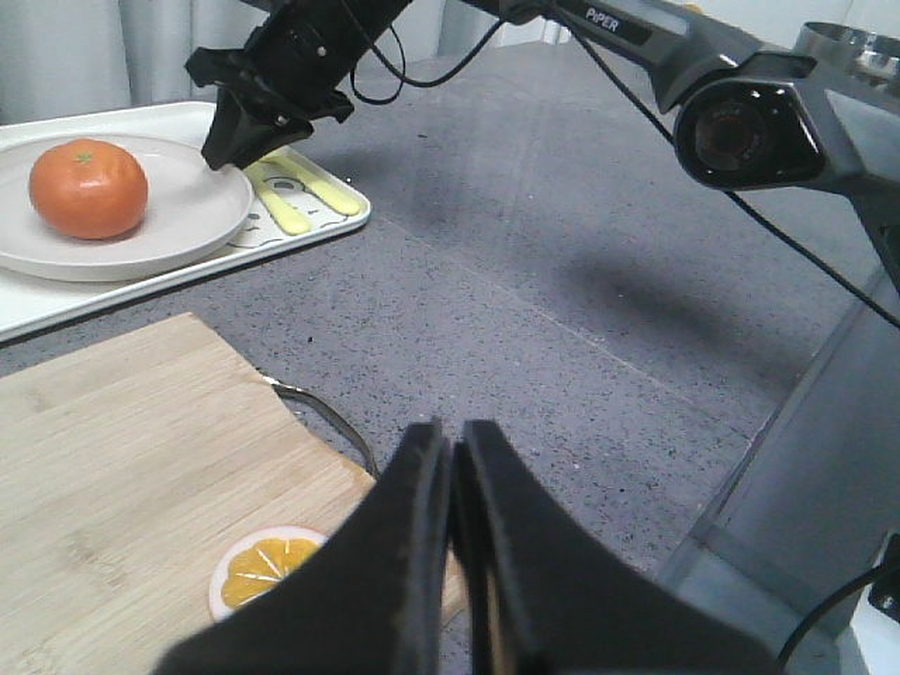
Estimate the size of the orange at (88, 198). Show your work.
True span ≈ 6.7 cm
Endpoints: (88, 139), (88, 238)
Span in the image = 238 - 139 = 99 px
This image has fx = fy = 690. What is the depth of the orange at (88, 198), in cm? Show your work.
Depth = focal length · true span / span in the image = 690 · 6.7 / 99 = 46.7 cm
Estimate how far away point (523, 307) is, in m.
0.516
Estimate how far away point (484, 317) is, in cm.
49.7
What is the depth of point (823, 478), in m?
1.094
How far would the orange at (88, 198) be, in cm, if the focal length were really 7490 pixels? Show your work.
Depth = focal length · true span / span in the image = 7490 · 6.7 / 99 = 506.9 cm
